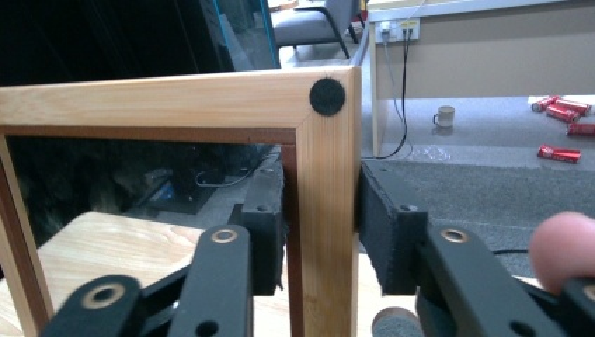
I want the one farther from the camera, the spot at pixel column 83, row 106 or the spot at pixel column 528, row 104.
The spot at pixel column 528, row 104.
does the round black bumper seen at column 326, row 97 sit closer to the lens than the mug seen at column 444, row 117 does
Yes
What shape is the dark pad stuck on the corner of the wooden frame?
Round
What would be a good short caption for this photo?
Robot gripper grasping a wooden frame
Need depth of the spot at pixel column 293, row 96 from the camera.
Looks like 8.6 centimeters.
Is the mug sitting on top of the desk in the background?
No, it's on the floor.
